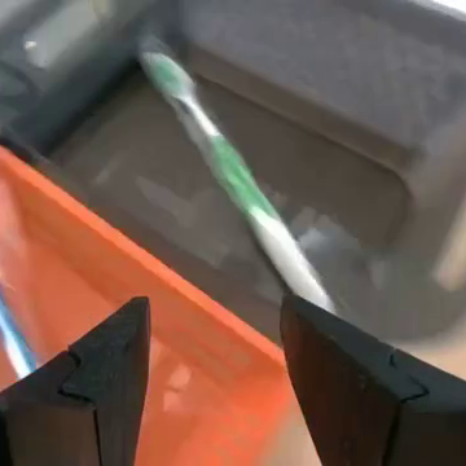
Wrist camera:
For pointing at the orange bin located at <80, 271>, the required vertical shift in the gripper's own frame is down.
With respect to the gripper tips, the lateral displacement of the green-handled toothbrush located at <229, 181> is 0.7 inches to the right.
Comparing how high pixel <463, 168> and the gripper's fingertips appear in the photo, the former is higher.
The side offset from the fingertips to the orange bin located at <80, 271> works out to 2.1 inches to the left.
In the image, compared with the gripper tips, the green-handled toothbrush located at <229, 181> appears higher.
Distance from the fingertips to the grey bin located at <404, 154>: 6.9 inches.
